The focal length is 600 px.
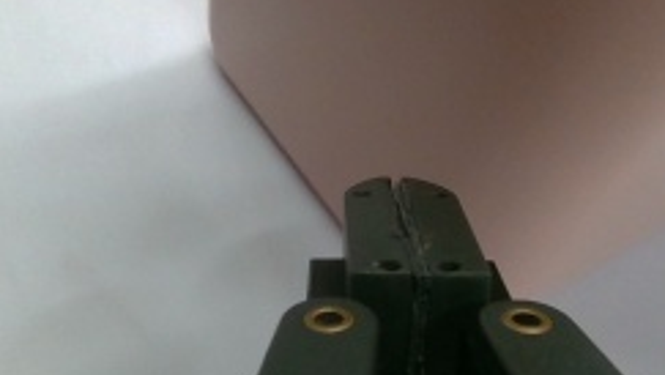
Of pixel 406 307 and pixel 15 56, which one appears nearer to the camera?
pixel 406 307

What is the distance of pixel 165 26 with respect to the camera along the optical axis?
0.227 m

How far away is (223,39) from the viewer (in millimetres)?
208

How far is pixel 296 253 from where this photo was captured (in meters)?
0.168

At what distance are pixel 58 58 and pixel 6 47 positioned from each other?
1.7cm

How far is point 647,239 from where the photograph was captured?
7.81 inches

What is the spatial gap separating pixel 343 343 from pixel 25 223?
12.1 cm

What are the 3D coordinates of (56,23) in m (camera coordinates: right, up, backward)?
(-0.097, 0.057, -0.217)

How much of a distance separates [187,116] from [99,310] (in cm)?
7.4

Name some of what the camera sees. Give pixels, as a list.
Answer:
- plain pink wall (543, 61)

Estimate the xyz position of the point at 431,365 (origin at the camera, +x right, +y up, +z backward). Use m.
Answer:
(0.014, -0.026, -0.085)

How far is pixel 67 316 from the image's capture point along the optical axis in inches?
5.66

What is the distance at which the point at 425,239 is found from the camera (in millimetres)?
93

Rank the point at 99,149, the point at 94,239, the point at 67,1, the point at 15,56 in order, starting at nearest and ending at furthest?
the point at 94,239 < the point at 99,149 < the point at 15,56 < the point at 67,1

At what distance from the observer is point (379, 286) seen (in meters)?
0.084

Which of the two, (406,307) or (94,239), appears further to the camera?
(94,239)

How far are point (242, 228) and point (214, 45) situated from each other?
7.6cm

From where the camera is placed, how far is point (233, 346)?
0.479 ft
